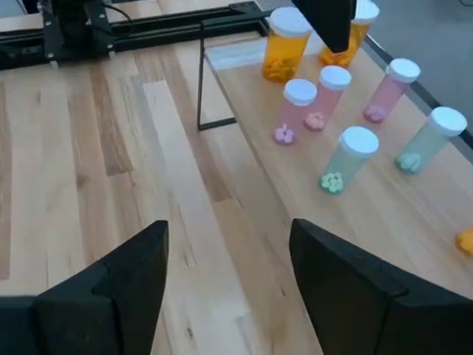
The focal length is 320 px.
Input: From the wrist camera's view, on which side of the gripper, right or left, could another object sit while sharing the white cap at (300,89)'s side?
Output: right
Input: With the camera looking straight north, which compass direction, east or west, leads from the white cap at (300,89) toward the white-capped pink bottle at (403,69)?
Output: east
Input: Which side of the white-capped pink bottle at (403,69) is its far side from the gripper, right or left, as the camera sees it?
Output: right
